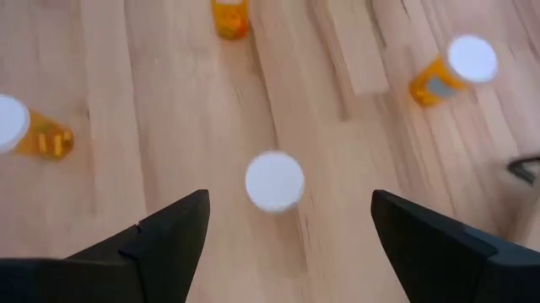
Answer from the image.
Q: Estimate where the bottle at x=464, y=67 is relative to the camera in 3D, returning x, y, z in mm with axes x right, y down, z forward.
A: (173, -75, 236)
